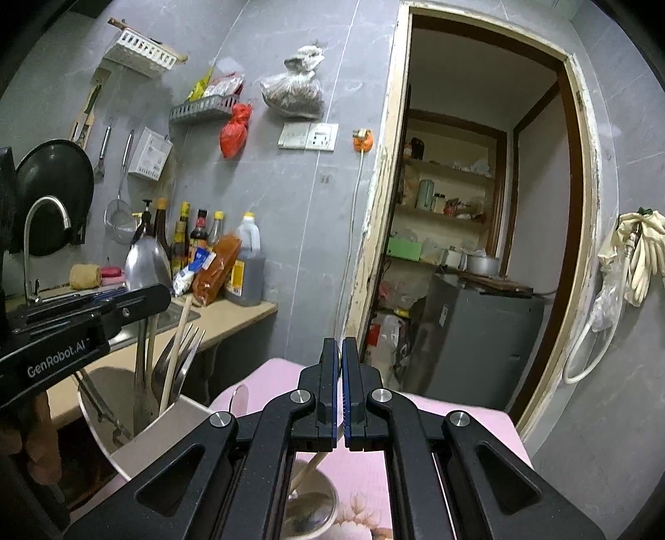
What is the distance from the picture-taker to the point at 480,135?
155.3cm

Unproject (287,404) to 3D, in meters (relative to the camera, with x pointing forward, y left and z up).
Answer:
(0.074, 0.015, -0.040)

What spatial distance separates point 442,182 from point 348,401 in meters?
2.097

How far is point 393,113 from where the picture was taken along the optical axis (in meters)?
0.602

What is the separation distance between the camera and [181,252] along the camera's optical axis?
27.59 inches

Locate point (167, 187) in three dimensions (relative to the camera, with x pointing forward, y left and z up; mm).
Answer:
(750, 615, 344)

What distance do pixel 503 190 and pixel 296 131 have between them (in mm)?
1656

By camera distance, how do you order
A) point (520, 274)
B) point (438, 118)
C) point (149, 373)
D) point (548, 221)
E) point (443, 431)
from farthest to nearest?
point (438, 118) > point (520, 274) > point (548, 221) > point (149, 373) > point (443, 431)

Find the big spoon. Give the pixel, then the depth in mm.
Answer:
(148, 266), 141 mm

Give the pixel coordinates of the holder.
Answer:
[125, 453]

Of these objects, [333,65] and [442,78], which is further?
[442,78]

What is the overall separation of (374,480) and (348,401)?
0.232m

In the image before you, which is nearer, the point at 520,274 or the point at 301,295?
the point at 301,295

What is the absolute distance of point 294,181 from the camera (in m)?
0.685

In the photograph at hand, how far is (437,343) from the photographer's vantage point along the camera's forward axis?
42.62 inches

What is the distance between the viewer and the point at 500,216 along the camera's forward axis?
1571 millimetres

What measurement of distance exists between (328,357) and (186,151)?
3.345 ft

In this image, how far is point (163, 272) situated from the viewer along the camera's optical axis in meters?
0.147

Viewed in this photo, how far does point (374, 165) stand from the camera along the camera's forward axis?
633mm
